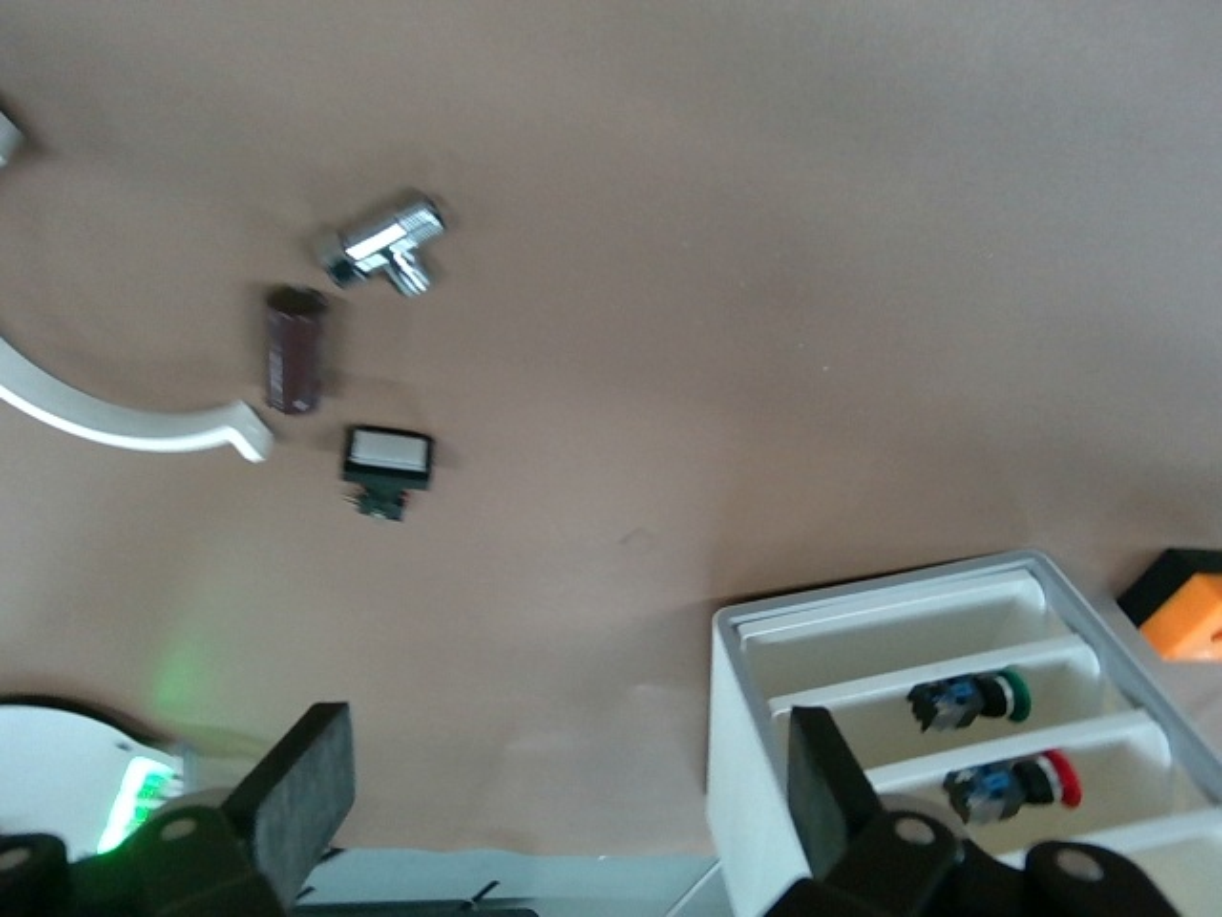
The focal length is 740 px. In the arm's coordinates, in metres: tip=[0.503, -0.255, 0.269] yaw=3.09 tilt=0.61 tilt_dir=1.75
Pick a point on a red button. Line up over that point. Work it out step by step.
Red button: at (1012, 784)
Going straight down, the gripper lands at: (505, 254)
Gap right in the picture ≈ 0.290 m
Gap up in the picture ≈ -0.321 m
Picture right, in the arm's axes = (cos(yaw), sin(yaw)) = (cos(3.09), sin(3.09)) = (-0.999, 0.052)
Picture up, in the arm's axes = (-sin(yaw), cos(yaw)) = (-0.052, -0.999)
Move = gap right · picture right + gap up · picture up = 0.290 · (-0.999, 0.052) + (-0.321) · (-0.052, -0.999) = (-0.273, 0.336) m
Target = tip + move = (0.503, -0.255) + (-0.273, 0.336) = (0.230, 0.081) m
Length of the move = √((-0.273)² + 0.336²) = 0.433 m
Already lined up (within 0.02 m)? 0.433 ≥ 0.02, so no
